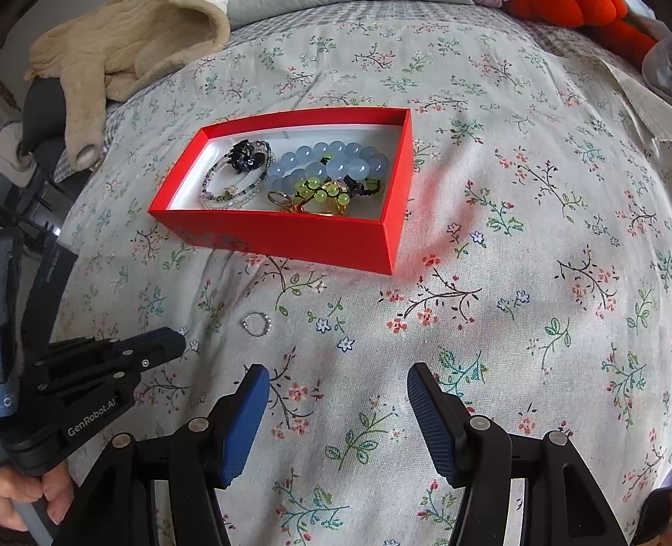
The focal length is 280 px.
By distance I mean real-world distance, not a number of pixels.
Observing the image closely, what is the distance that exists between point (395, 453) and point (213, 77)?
22.03 inches

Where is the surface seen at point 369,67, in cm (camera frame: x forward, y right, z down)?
(29.9, 4.2, -27.1)

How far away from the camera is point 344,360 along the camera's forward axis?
156 mm

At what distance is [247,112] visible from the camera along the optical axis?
316 millimetres

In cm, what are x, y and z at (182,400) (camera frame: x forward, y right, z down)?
(17.3, -11.5, 9.2)

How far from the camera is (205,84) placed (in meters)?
0.380

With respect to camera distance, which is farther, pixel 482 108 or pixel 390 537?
pixel 482 108

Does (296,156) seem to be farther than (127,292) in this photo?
No

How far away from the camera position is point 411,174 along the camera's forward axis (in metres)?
0.193

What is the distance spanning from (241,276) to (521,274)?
0.188 meters

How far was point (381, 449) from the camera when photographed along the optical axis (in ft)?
0.416

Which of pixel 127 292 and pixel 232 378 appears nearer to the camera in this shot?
pixel 232 378

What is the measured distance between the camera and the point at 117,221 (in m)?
0.288

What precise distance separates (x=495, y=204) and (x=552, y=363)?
111 mm

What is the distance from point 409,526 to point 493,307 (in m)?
0.135

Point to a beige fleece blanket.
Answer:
(131, 42)

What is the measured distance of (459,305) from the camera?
15.3cm

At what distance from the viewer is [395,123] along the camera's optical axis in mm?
163
